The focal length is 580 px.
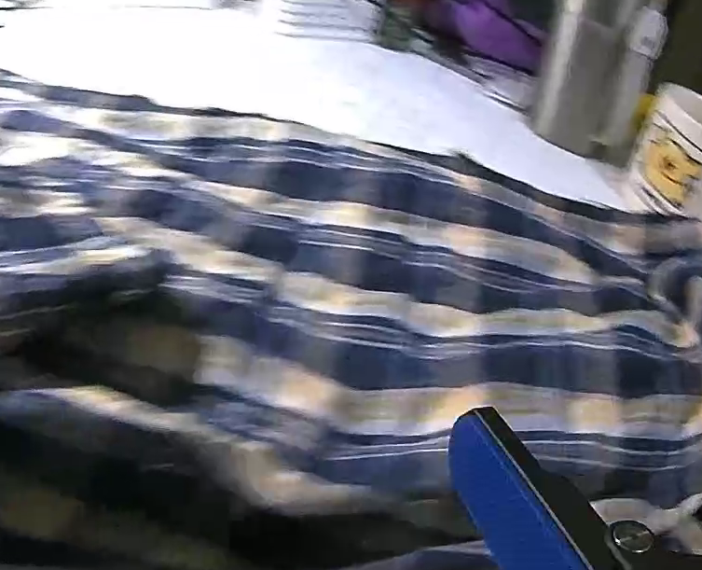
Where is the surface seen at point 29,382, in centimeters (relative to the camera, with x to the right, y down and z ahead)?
(-8.2, 2.7, 13.2)

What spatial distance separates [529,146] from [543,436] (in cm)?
28.0

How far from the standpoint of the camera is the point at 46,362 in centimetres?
14.3

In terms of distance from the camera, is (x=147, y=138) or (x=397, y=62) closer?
(x=147, y=138)

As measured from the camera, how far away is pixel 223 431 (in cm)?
13.5

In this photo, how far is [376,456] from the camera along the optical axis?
14.6 cm

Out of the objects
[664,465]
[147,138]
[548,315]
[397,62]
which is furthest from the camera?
[397,62]

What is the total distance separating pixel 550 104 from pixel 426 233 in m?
0.226

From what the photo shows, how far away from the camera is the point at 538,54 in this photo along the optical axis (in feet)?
1.471

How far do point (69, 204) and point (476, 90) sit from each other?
34.7cm

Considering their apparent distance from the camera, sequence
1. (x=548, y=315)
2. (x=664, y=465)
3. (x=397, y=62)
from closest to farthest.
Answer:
(x=664, y=465), (x=548, y=315), (x=397, y=62)

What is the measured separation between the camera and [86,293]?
15.1 centimetres

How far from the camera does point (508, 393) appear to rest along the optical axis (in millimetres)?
164

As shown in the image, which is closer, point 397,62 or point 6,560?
point 6,560

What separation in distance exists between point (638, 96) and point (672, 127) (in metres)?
0.046

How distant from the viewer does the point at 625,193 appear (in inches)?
14.41

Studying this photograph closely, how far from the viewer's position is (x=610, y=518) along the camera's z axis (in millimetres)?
142

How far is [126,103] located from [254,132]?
73mm

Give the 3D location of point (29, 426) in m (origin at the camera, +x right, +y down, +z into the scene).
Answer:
(-0.074, 0.035, 0.117)

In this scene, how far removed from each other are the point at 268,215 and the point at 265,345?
0.215ft

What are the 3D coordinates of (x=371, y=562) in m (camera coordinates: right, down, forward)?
(0.009, 0.071, 0.137)

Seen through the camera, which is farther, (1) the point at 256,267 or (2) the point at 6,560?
(1) the point at 256,267

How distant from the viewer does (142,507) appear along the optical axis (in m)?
0.132
